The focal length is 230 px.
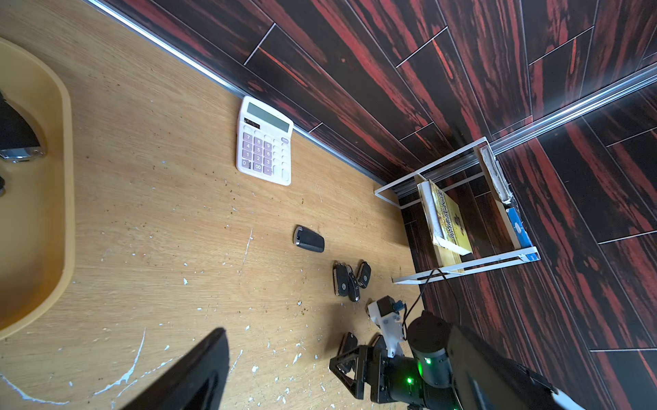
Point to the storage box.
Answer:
[67,177]

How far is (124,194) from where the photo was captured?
0.945ft

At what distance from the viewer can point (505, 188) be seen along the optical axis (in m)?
0.553

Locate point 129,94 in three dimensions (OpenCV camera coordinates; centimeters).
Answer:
(-30.1, -15.4, 33.4)

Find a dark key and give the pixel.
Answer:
(17,138)

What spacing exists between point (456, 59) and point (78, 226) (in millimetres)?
680

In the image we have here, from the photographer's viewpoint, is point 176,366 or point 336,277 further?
point 336,277

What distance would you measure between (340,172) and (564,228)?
0.648 metres

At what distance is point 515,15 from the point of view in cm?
43.6

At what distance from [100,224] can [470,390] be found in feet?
1.205

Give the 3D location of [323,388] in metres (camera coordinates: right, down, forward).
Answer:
(-0.023, 0.298, 0.404)

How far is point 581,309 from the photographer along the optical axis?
58.3 cm

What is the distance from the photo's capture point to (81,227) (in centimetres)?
25.0

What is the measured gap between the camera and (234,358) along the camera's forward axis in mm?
317

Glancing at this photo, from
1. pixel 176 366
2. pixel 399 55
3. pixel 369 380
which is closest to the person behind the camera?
pixel 176 366

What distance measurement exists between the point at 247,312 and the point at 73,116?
32.1cm

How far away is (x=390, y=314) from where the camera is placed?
412mm

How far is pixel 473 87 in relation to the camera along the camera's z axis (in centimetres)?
57.7

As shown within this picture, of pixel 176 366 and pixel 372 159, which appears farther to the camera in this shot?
pixel 372 159
